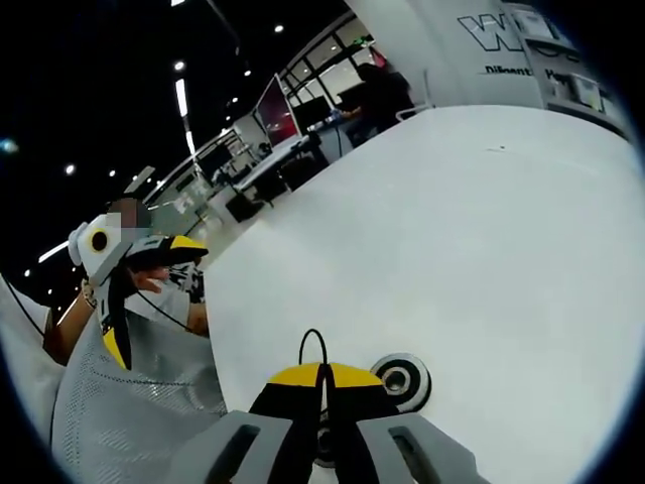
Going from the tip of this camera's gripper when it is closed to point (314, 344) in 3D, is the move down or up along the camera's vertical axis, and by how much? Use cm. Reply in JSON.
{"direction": "down", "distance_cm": 2.2}

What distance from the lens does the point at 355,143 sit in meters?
1.70

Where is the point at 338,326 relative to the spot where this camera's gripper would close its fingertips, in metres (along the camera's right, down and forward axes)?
(0.008, 0.004, 0.065)

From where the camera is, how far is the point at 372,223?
280mm

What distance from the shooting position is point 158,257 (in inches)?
7.76

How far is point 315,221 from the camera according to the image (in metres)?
0.37

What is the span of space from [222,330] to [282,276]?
12.4cm

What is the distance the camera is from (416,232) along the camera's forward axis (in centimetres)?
22.6

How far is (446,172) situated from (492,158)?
0.10 metres

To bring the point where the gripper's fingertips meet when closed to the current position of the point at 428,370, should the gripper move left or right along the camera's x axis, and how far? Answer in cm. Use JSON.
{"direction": "right", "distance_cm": 6.9}

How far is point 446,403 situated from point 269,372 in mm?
162

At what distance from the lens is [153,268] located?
8.42 inches

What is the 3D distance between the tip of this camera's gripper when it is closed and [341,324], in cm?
6.6

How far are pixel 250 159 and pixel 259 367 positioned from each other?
4020mm

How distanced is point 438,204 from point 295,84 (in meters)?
3.83

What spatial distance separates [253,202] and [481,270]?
9.980ft

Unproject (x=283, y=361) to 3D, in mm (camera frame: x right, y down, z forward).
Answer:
(-41, 104, 188)

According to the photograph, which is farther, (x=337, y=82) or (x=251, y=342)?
(x=337, y=82)

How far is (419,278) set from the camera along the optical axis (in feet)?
0.60

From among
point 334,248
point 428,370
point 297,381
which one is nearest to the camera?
point 297,381

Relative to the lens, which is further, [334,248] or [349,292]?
[334,248]

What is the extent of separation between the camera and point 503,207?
178 millimetres

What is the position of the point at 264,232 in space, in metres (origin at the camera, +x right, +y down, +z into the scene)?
(-0.134, -0.050, 0.455)

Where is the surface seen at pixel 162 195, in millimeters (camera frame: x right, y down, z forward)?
(-3292, -1216, 3267)

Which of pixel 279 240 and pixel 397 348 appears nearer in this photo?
pixel 397 348

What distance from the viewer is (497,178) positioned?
0.693 feet

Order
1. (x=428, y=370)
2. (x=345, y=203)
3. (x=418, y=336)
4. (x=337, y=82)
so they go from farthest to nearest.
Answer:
(x=337, y=82) → (x=345, y=203) → (x=418, y=336) → (x=428, y=370)
